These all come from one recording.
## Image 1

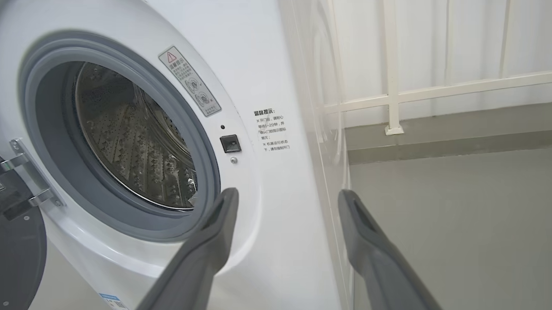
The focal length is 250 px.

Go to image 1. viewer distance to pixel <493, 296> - 18.9 in
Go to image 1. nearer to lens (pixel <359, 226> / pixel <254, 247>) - Pixel <359, 226>
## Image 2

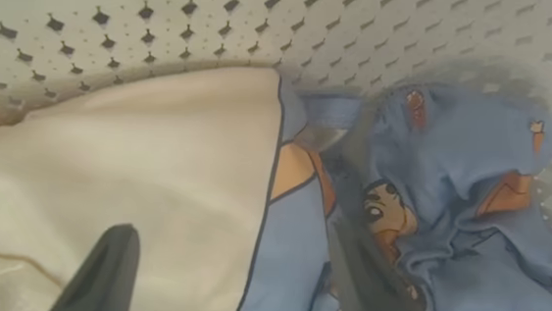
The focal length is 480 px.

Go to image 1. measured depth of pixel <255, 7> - 8.1 in
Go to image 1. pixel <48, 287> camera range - 31.6 in
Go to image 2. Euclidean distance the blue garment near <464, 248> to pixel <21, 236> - 6.1 in
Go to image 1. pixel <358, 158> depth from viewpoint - 39.4 in
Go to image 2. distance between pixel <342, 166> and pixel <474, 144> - 2.0 in
